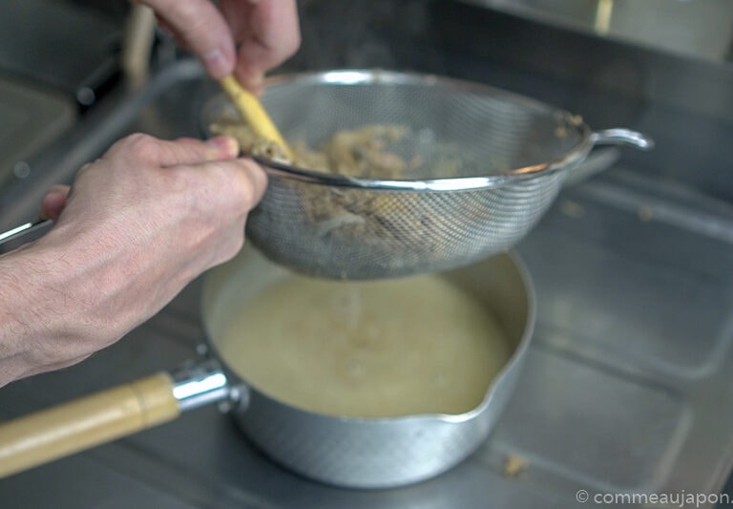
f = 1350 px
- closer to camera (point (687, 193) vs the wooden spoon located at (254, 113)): The wooden spoon located at (254, 113).
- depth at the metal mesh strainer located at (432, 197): 74.6 cm.
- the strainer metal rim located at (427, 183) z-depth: 72.2 cm.
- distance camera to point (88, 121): 101.9 cm.
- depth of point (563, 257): 97.3 cm.
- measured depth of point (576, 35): 96.7 cm.
